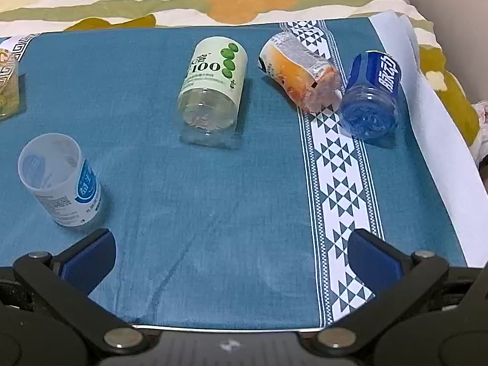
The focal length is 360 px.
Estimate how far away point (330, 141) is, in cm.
38.0
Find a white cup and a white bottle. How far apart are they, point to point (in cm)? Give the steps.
White cup: pixel (54, 171), depth ≈ 29.8 cm
White bottle: pixel (211, 92), depth ≈ 34.2 cm
Gap in the image plane ≈ 15.8 cm
Depth gap = 34.2 − 29.8 = 4.4 cm
Total distance = √(gap in the image plane² + depth gap²) = √(15.8² + 4.4²) = 16.4 cm
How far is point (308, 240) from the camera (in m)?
0.317
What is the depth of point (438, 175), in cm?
30.3
